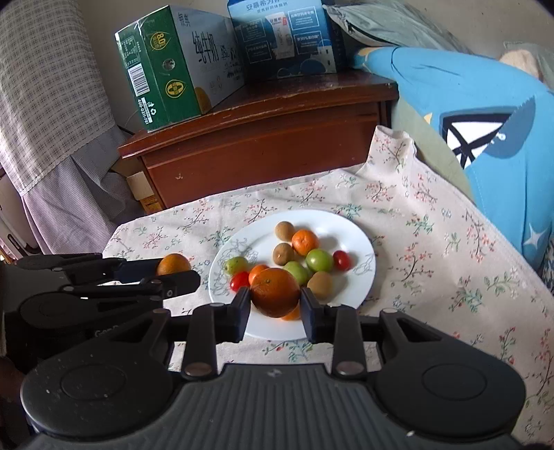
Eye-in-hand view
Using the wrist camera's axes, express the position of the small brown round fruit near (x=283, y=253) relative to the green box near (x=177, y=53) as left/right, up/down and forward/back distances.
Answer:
6.1 in to the right, 11.5 in down, 0.6 in forward
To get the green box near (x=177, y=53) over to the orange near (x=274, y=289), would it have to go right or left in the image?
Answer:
right
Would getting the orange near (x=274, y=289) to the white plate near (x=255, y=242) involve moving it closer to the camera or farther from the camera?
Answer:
farther
